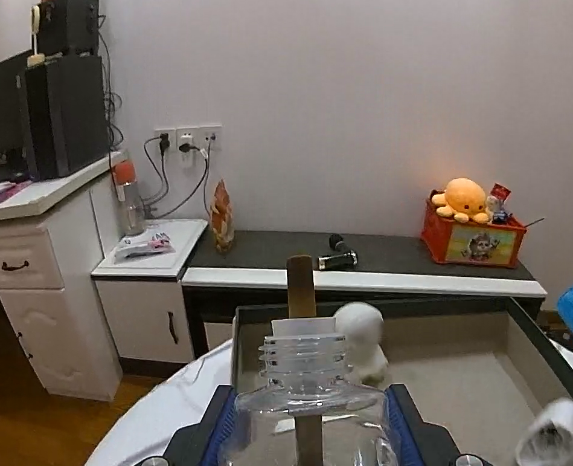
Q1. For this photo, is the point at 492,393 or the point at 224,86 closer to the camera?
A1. The point at 492,393.

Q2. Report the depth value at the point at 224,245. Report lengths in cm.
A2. 122.0 centimetres.

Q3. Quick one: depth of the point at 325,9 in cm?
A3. 106.7 centimetres.

